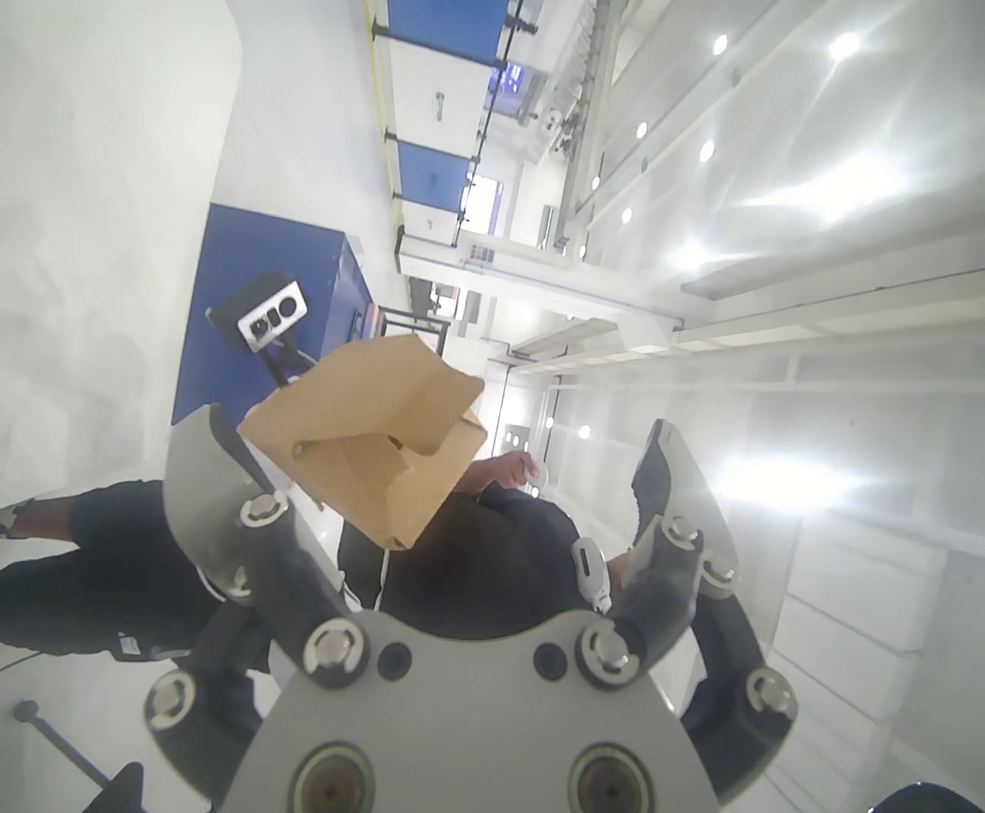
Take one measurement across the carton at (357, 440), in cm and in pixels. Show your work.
Real size ≈ 8.2 cm
Endpoints: (315, 500), (425, 346)
Size in the image = √((425 − 315)² + (500 − 346)²) = 189 px
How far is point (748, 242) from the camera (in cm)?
415.6
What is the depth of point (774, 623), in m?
4.203
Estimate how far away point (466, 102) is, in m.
3.459
